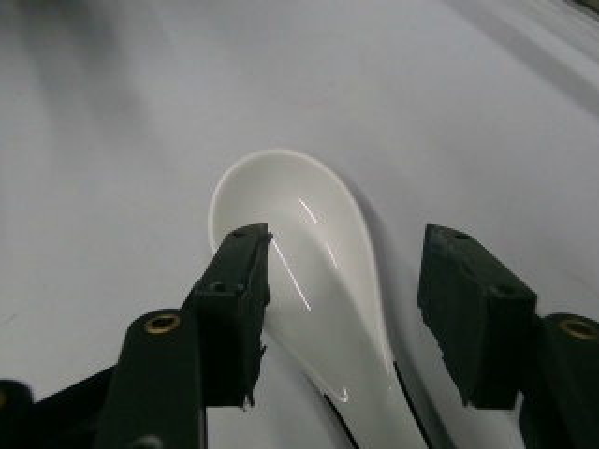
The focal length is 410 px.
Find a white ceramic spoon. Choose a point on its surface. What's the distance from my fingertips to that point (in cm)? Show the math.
Where the fingertips would meet: pixel (336, 248), depth ~ 11.2 cm
White ceramic spoon: pixel (279, 189), depth ~ 12.6 cm
Forward = object depth - fingertip depth = 12.6 - 11.2 = 1.4 cm
Right of the fingertips ~ -1.6 cm
Down from the fingertips ~ -1.7 cm
Distance = sqrt(forward**2 + right**2 + down**2) = sqrt(1.4**2 + (-1.6)**2 + (-1.7)**2) = 2.7 cm
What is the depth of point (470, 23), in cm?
15.4
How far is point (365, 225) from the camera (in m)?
0.125
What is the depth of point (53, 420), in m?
0.053
